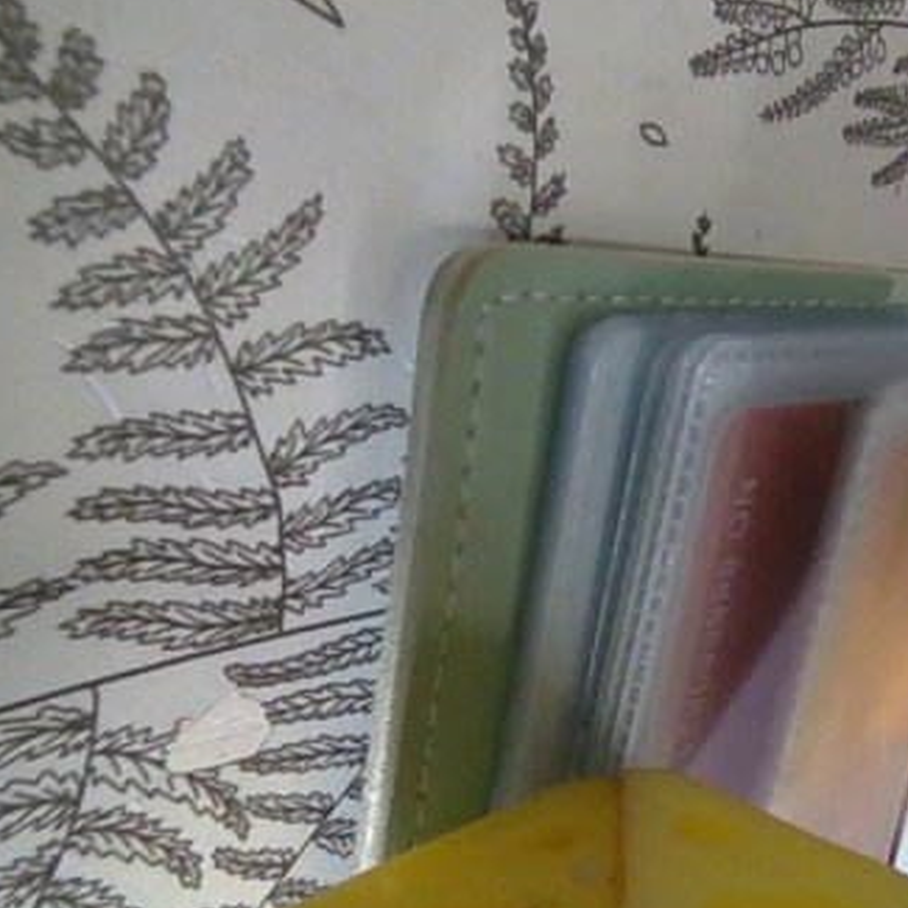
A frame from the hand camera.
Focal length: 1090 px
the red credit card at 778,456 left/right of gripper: Right.
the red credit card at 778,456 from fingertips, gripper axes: Right by 0.013 m, up by 0.029 m, forward by 0.014 m.
